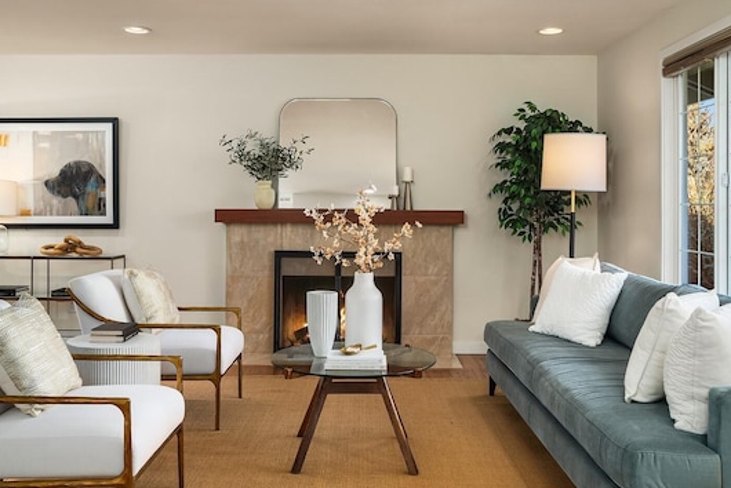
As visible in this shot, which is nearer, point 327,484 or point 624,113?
point 327,484

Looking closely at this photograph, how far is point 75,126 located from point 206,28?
5.54ft

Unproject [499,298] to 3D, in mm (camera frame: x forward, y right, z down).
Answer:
(6828, 1114, 452)

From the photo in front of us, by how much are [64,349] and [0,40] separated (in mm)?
4029

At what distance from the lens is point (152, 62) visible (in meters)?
6.77

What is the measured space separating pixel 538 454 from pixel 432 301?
2.68 m

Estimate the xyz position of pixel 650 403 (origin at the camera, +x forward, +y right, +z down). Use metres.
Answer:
(3.07, 1.06, 0.59)

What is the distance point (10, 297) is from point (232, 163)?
2031mm

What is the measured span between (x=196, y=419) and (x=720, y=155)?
3345 millimetres

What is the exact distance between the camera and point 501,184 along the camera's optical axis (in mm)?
6537

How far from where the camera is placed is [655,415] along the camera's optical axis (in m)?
2.88

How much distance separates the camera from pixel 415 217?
645 cm

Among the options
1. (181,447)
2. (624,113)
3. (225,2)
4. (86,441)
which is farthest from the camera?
(624,113)

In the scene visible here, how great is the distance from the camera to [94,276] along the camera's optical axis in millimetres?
4397

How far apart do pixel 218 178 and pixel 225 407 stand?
248cm

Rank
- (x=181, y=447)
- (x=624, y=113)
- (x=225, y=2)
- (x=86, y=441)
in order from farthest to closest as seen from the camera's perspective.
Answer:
(x=624, y=113) > (x=225, y=2) > (x=181, y=447) > (x=86, y=441)

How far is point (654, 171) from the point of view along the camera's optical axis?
5561 millimetres

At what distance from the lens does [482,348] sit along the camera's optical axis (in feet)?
22.4

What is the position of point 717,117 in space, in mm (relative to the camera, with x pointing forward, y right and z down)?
(4805, 2038, -730)

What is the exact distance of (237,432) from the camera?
431 cm

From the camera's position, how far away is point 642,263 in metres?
5.81

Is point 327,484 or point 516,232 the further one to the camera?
point 516,232

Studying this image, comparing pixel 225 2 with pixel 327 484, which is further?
pixel 225 2
